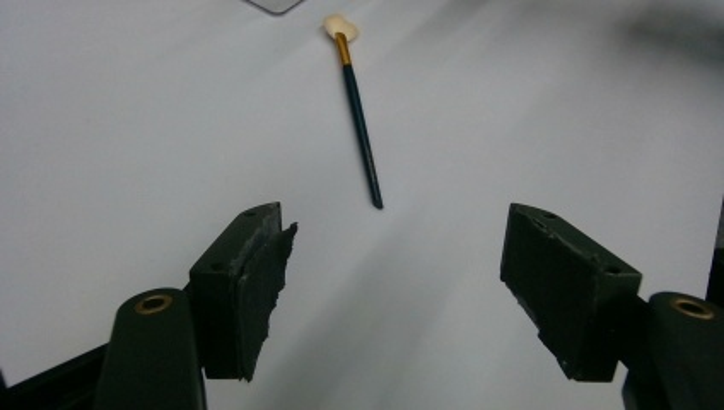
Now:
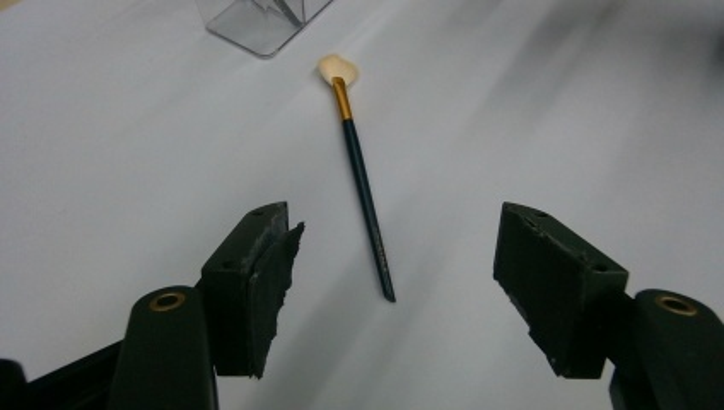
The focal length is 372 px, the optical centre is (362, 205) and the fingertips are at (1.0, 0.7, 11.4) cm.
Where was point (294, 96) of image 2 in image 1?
[299, 47]
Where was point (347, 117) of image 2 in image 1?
[347, 62]
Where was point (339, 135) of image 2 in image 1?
[340, 80]
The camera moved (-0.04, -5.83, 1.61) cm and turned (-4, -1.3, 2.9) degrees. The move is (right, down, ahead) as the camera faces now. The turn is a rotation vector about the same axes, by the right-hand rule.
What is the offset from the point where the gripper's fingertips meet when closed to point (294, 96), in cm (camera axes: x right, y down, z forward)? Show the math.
In image 1: (299, 47)
Lens distortion: small
With the camera's turn undone = (299, 47) rotated by (4, 1.3, -2.9) degrees = (297, 19)
Disparity in y = 19 - 96 = -77 px
Pixels from centre = 19 - 205 = -186 px
Depth = (focal length * move down - pixels from centre * move ahead) / disparity = (372 * (-5.83) - (-186) * 1.61) / (-77) = (-2168.76 - (-299.46)) / (-77) = -1869.3 / (-77) = 24.3 cm
Right of the camera = (x - centre x) * depth / focal length = (294 - 362) * 24.3 / 372 = -4.4 cm
Down from the camera = (y - centre y) * depth / focal length = (96 - 205) * 24.3 / 372 = -7.1 cm
Offset = (right, down, depth) - fingertips = (-4.4, -7.1, 24.3) - (1.0, 0.7, 11.4) = (-5.4, -7.8, 12.9) cm
Is that point where the fingertips would close? no
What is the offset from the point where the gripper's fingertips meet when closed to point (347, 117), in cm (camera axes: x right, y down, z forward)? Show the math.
In image 1: (347, 62)
Lens distortion: small
With the camera's turn undone = (347, 62) rotated by (4, 1.3, -2.9) degrees = (347, 32)
Disparity in y = 32 - 117 = -85 px
Pixels from centre = 32 - 205 = -173 px
Depth = (focal length * move down - pixels from centre * move ahead) / disparity = (372 * (-5.83) - (-173) * 1.61) / (-85) = (-2168.76 - (-278.53)) / (-85) = -1890.23 / (-85) = 22.2 cm
Right of the camera = (x - centre x) * depth / focal length = (347 - 362) * 22.2 / 372 = -0.9 cm
Down from the camera = (y - centre y) * depth / focal length = (117 - 205) * 22.2 / 372 = -5.3 cm
Offset = (right, down, depth) - fingertips = (-0.9, -5.3, 22.2) - (1.0, 0.7, 11.4) = (-1.9, -6.0, 10.8) cm
Is that point where the fingertips would close? no
